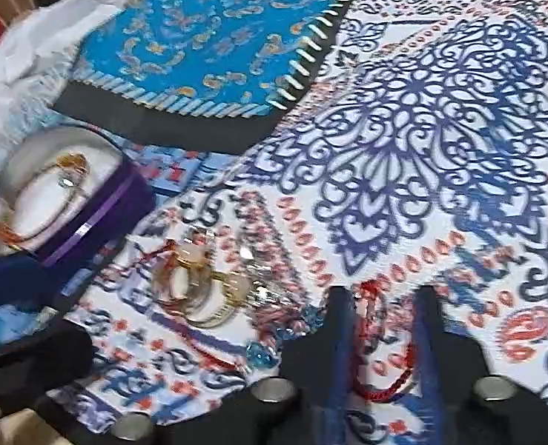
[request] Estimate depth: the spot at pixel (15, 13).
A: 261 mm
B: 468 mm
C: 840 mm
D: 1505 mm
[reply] D
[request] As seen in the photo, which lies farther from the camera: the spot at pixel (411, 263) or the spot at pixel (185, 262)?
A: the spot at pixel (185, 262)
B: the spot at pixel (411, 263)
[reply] A
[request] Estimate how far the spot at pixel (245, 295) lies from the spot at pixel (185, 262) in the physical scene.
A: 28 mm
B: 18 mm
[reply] A
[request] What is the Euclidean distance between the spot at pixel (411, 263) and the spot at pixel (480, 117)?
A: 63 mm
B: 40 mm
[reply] A
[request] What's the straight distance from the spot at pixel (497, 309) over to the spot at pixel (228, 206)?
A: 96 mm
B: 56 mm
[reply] A
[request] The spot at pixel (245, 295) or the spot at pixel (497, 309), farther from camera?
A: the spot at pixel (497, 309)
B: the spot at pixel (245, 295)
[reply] B
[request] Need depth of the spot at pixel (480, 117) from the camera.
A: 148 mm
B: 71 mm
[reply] A
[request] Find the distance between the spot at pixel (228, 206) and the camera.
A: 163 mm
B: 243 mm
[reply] A
